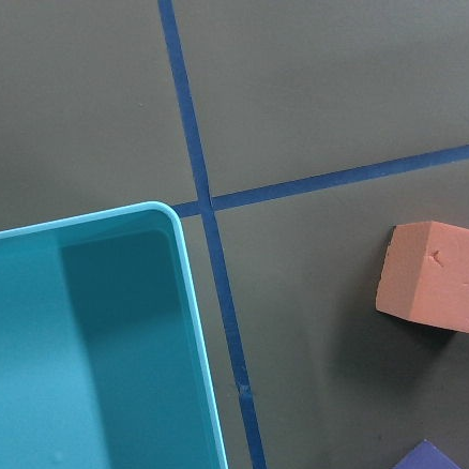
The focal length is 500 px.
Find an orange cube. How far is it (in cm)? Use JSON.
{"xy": [449, 277], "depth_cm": 29.6}
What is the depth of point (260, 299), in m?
0.357
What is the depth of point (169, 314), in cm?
35.6
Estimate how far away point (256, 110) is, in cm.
35.3
